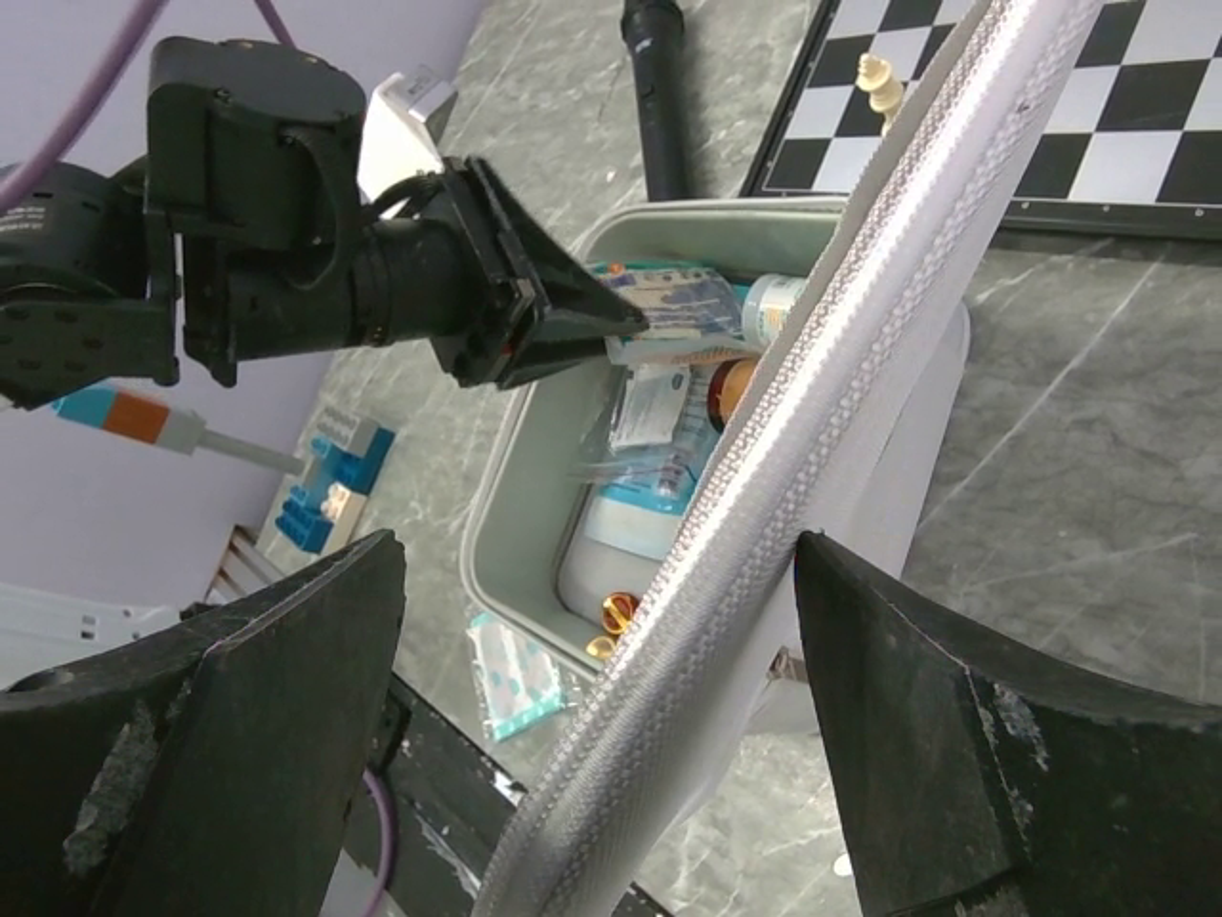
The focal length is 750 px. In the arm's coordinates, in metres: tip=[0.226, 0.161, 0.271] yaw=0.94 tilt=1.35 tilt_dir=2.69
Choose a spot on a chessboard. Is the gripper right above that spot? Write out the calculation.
Chessboard: pixel (1127, 161)
Spot straight below the gripper: (982, 677)
Offset right in the picture ≈ 0.108 m
Offset up in the picture ≈ 0.218 m
Picture right, in the arm's axes = (cos(yaw), sin(yaw)) = (cos(0.94), sin(0.94)) = (0.590, 0.808)
Picture up, in the arm's axes = (-sin(yaw), cos(yaw)) = (-0.808, 0.590)
Move = offset right × picture right + offset up × picture up = 0.108 × (0.590, 0.808) + 0.218 × (-0.808, 0.590) = (-0.112, 0.216) m
Target = tip + move = (0.226, 0.161) + (-0.112, 0.216) = (0.114, 0.377) m
Distance to move = √((-0.112)² + 0.216²) = 0.243 m
Lined up (within 0.02 m)? 0.243 ≥ 0.02, so no
